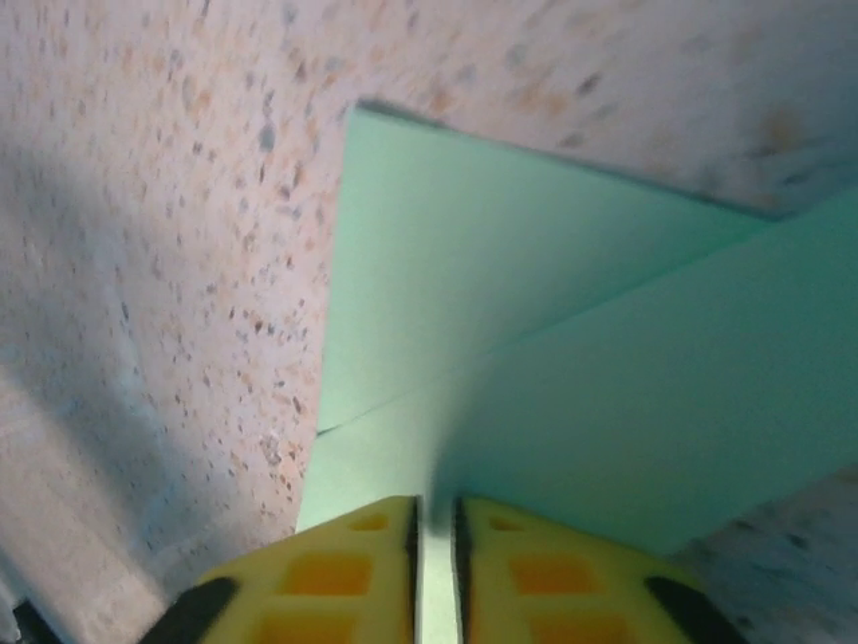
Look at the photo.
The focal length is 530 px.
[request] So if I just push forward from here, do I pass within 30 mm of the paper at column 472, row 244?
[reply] No.
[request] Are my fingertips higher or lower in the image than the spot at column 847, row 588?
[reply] Higher.
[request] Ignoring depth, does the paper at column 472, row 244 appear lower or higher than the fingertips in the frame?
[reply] Higher.
